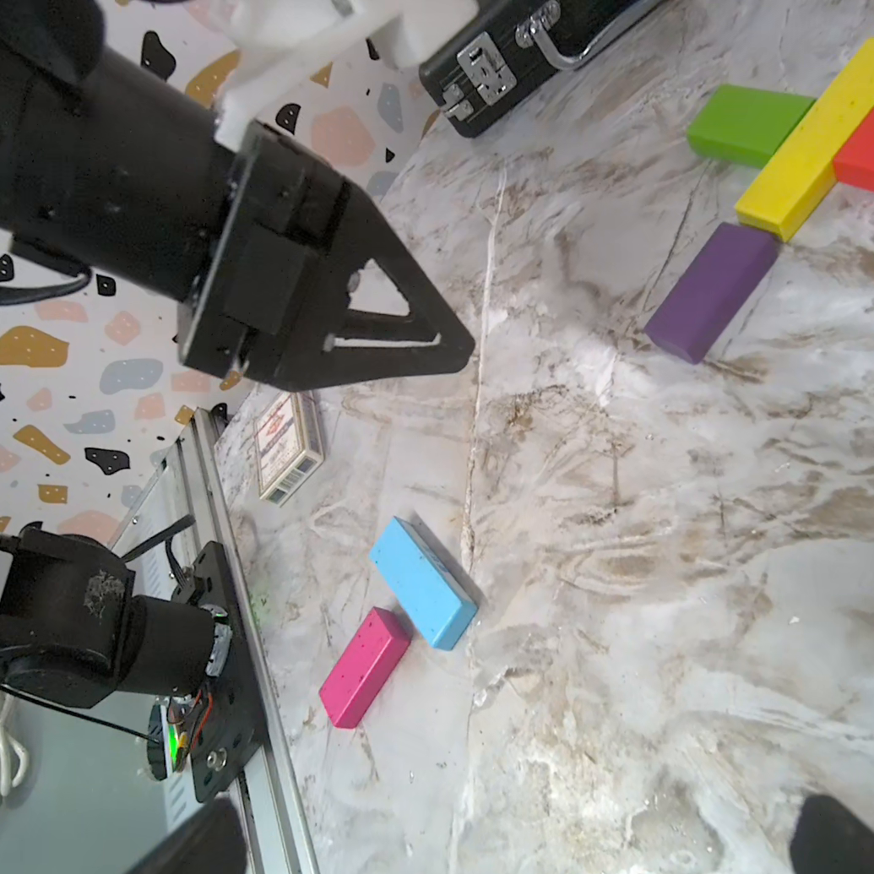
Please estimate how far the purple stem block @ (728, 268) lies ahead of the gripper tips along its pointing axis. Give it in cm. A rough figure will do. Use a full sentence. Along where the gripper points, the separation between its tips and the purple stem block @ (728, 268) is 22cm.
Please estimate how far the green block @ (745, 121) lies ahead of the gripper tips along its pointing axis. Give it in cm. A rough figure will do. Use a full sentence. Along where the gripper points, the separation between its tips and the green block @ (745, 121) is 28cm.
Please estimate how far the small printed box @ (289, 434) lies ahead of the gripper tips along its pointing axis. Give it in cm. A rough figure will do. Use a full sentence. Along where the gripper points, the separation between its tips and the small printed box @ (289, 434) is 37cm.
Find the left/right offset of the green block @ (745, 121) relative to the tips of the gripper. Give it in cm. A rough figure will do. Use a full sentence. The lateral shift required before the jaws line up with the green block @ (745, 121) is 11cm right.
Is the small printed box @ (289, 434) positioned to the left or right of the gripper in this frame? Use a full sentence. Relative to my fingers, the small printed box @ (289, 434) is on my left.
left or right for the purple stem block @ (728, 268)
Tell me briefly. The purple stem block @ (728, 268) lies to the gripper's right.
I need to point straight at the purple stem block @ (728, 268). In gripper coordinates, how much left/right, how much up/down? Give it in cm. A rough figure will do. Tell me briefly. The gripper should go 9cm right and 6cm up.
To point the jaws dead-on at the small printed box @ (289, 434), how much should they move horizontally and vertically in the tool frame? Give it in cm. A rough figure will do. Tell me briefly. Go 19cm left and 7cm down.
